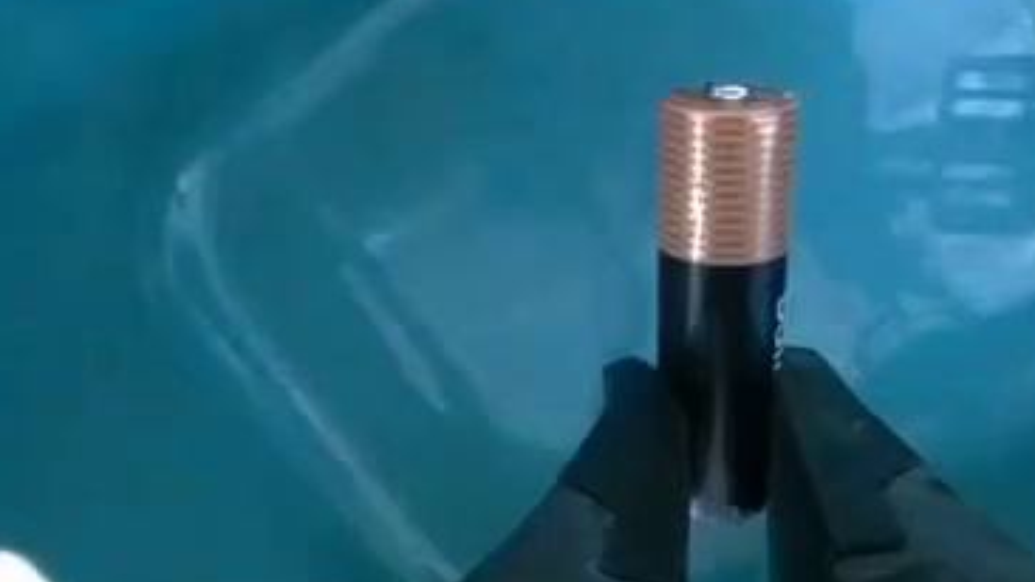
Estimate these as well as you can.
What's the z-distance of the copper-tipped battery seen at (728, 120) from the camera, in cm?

It's about 8.7cm away.

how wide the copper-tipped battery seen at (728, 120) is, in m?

Close to 0.012m.

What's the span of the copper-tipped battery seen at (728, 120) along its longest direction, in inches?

I'd guess 1.6in.

